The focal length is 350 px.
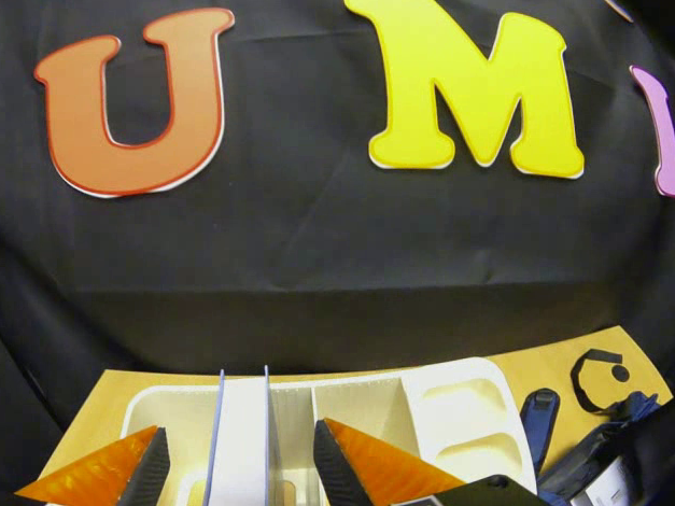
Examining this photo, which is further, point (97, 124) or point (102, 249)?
point (102, 249)

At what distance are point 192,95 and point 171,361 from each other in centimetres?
46.5

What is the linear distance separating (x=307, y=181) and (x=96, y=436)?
0.52 m

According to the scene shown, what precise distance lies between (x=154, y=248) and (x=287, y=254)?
184 millimetres

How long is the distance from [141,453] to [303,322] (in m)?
0.38

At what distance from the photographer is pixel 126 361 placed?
490mm

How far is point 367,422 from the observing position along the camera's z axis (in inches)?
12.08

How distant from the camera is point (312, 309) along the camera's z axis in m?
0.47

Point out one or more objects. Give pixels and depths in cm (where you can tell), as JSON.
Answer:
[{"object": "upright book", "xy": [238, 475], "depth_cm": 13.8}, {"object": "schoolbag", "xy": [591, 448]}, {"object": "table", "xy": [96, 405], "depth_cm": 40.0}, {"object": "bookshelf", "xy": [462, 416], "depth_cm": 26.4}]

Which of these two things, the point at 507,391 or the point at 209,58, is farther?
the point at 209,58

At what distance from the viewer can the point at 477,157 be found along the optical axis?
0.42 meters

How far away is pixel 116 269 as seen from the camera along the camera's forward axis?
1.357 feet

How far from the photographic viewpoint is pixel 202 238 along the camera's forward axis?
41.9cm

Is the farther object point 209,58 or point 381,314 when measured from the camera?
point 381,314

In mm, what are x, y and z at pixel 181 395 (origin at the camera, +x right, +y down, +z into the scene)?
(-131, 143, 250)

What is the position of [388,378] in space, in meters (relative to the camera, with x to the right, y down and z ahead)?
(0.051, 0.125, 0.287)

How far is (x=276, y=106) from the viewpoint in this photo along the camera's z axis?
380mm

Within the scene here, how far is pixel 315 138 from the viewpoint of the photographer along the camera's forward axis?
401 millimetres
